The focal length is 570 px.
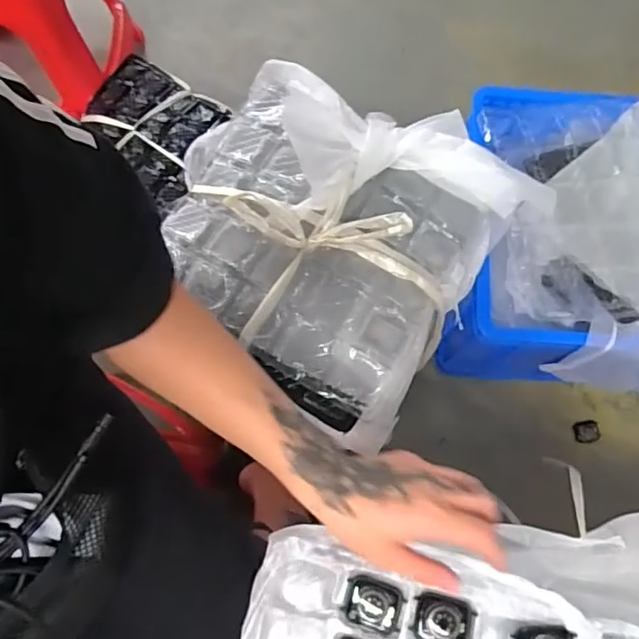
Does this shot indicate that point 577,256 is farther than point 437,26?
No

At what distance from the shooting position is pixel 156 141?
887mm

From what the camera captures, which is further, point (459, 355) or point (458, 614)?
point (459, 355)

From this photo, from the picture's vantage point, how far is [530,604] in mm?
448

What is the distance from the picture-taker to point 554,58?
4.304 feet

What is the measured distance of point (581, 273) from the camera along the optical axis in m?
0.766

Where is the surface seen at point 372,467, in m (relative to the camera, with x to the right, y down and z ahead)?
(0.040, 0.111, 0.430)

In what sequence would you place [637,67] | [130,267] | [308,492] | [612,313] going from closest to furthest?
1. [130,267]
2. [308,492]
3. [612,313]
4. [637,67]

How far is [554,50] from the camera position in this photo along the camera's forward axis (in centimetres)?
131.7

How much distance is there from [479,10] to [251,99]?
89.8 centimetres

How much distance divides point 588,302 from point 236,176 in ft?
1.621

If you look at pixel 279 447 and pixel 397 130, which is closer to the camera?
pixel 279 447

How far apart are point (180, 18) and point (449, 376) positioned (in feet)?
3.201

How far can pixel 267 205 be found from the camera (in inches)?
25.09

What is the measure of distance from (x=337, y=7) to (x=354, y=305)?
36.61 inches

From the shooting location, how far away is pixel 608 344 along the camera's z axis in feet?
2.520

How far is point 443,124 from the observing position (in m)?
0.673

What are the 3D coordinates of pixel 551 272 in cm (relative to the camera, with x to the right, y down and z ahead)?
(32.0, -6.5, 78.8)

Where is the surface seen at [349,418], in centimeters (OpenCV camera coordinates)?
(3.2, 10.5, 60.4)

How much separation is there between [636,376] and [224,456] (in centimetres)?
65.2

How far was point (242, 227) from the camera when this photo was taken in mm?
644

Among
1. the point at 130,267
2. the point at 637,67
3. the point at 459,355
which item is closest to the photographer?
the point at 130,267

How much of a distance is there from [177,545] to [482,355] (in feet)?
2.041
